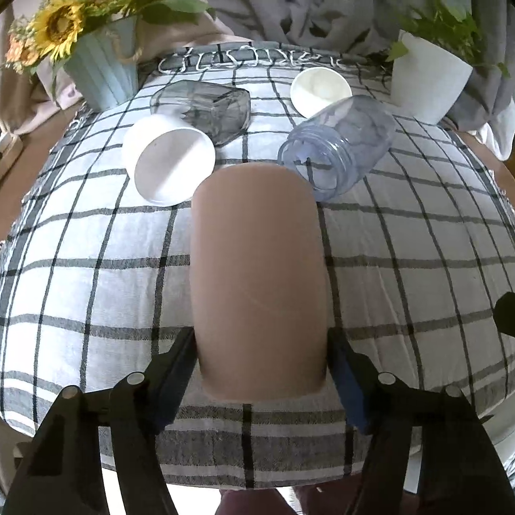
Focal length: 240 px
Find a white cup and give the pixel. x=169, y=160
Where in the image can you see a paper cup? x=321, y=90
